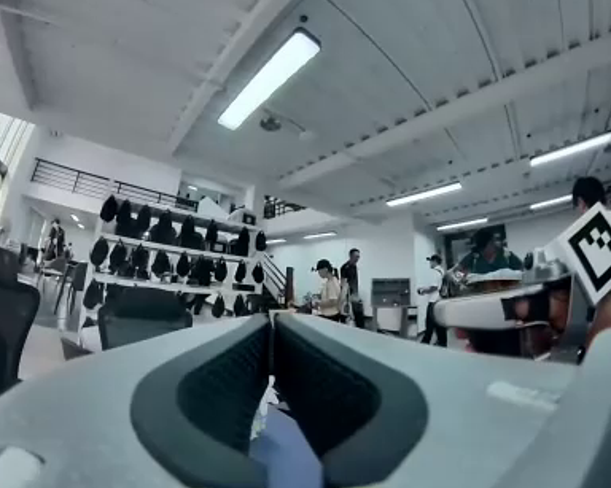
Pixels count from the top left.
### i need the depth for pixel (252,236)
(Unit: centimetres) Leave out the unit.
314.2

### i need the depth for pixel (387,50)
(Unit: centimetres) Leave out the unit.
150.7

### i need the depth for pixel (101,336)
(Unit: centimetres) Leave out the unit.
97.4

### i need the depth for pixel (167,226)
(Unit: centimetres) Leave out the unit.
234.3

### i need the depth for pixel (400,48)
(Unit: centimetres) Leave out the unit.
148.2

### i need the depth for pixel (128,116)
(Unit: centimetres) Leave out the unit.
215.7

